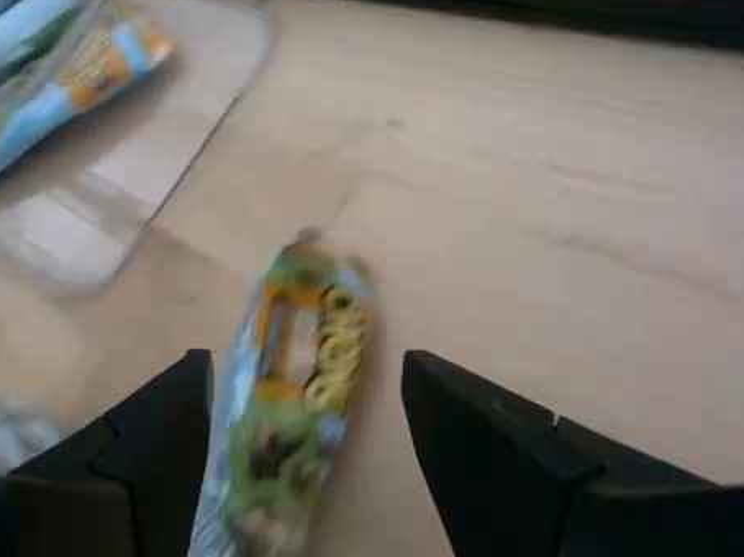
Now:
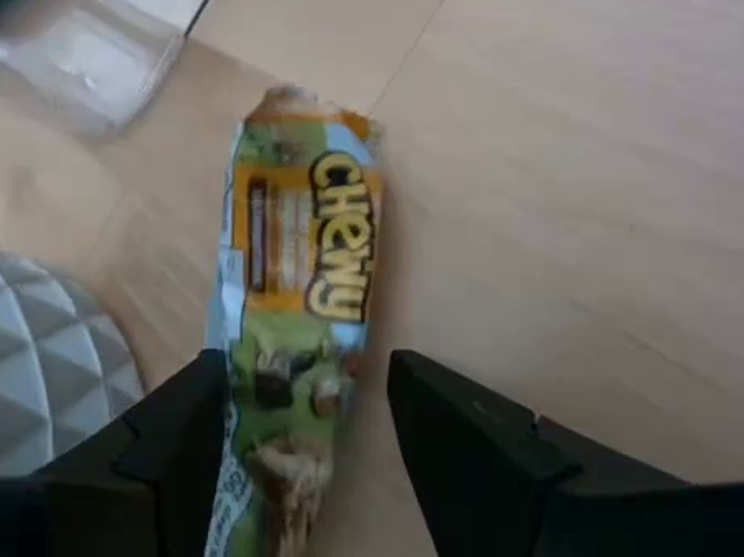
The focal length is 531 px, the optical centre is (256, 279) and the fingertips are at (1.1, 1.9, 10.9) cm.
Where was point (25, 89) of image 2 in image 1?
[4, 257]
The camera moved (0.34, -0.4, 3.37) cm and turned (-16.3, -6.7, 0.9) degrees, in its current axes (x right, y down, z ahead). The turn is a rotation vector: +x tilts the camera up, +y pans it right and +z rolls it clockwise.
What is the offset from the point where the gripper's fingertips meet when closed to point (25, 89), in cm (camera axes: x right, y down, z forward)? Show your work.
Match in image 1: (4, 257)
Lens distortion: small
Corrected for the turn = (4, 257) rotated by (16.3, 6.7, -0.9) degrees = (64, 108)
Parallax in x = 64 - 25 = 39 px
Pixels from centre = 64 - 256 = -192 px
Depth = (focal length * move right - pixels from centre * move ahead) / parallax = (531 * 0.34 - (-192) * 3.37) / 39 = (180.54 - (-647.04)) / 39 = 827.58 / 39 = 21.2 cm
Right of the camera = (x - centre x) * depth / focal length = (25 - 256) * 21.2 / 531 = -9.2 cm
Down from the camera = (y - centre y) * depth / focal length = (89 - 279) * 21.2 / 531 = -7.6 cm
Offset = (right, down, depth) - fingertips = (-9.2, -7.6, 21.2) - (1.1, 1.9, 10.9) = (-10.3, -9.5, 10.3) cm
Would the fingertips close on that exact spot? no
